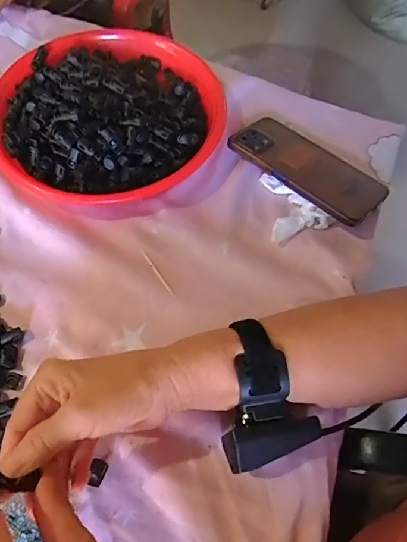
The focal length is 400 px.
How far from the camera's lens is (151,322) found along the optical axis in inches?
14.11

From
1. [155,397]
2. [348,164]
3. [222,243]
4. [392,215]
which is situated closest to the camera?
[155,397]

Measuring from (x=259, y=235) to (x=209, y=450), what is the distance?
20.9cm

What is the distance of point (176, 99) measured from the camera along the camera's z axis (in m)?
0.473

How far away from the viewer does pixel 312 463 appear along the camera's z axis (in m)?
0.315

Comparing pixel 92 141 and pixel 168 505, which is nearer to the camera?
pixel 168 505

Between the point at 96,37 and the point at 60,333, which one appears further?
the point at 96,37

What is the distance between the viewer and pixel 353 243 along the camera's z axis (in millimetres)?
415

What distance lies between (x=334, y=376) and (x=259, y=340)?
63 millimetres

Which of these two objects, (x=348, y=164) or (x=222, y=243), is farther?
(x=348, y=164)

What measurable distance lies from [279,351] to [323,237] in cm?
16.3

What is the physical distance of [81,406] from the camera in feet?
0.768

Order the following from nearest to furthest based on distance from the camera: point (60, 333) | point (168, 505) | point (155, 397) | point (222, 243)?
1. point (155, 397)
2. point (168, 505)
3. point (60, 333)
4. point (222, 243)

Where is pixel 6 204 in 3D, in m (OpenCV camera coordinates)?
(-0.202, -0.067, 0.404)

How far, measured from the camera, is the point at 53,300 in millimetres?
363

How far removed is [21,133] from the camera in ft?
1.359

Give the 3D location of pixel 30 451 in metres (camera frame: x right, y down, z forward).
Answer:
(-0.104, 0.109, 0.227)

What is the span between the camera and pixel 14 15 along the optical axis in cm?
55.9

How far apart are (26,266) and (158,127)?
0.647ft

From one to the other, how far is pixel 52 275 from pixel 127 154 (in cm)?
14.4

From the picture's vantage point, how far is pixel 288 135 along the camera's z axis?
1.523 feet

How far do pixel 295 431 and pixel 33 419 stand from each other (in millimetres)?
186

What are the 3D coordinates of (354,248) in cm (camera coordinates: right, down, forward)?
(15.0, -2.1, 41.3)
